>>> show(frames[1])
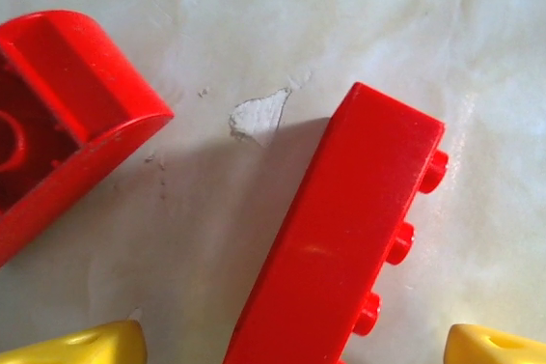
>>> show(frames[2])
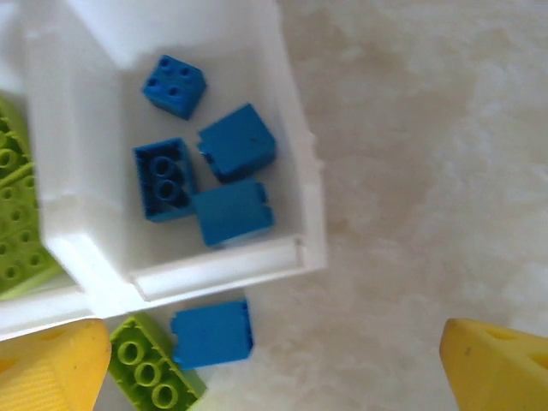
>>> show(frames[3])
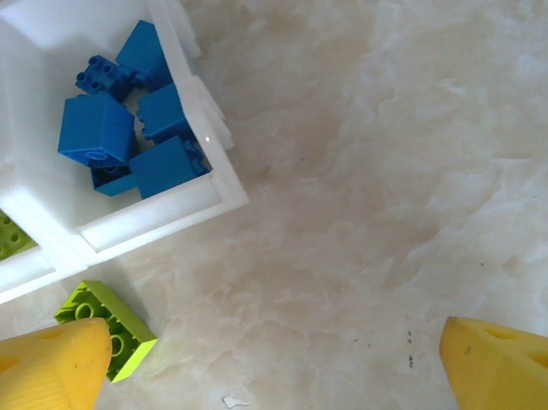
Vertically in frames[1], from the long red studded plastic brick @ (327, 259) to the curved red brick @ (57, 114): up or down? up
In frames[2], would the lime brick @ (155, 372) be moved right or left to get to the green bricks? left
